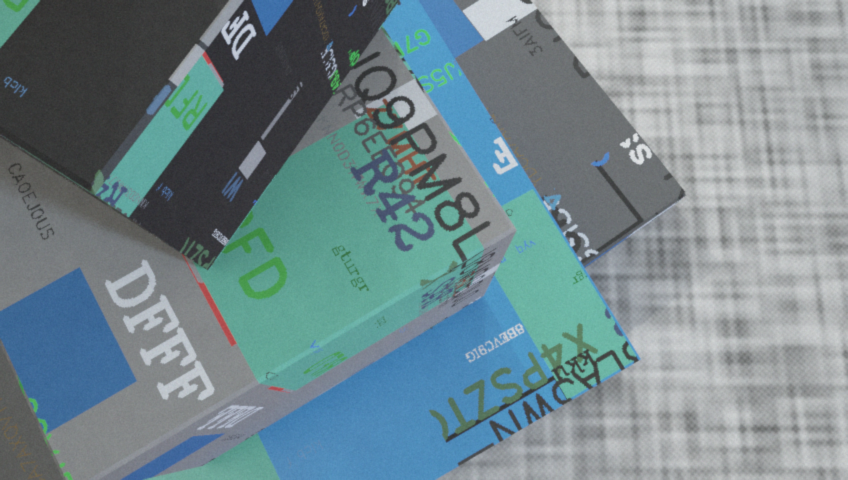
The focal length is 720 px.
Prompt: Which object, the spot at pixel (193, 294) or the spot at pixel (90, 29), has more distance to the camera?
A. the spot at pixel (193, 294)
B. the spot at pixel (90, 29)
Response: A

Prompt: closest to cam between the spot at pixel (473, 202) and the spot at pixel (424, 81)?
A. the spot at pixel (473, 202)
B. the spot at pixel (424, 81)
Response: A

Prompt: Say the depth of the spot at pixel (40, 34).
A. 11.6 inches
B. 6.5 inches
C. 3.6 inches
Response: C

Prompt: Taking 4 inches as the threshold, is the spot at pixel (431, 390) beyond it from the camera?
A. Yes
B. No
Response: A

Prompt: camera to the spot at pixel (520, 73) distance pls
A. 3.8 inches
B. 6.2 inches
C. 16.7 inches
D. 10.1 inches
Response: D

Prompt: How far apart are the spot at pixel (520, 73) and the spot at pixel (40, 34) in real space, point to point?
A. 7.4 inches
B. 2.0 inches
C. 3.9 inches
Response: A

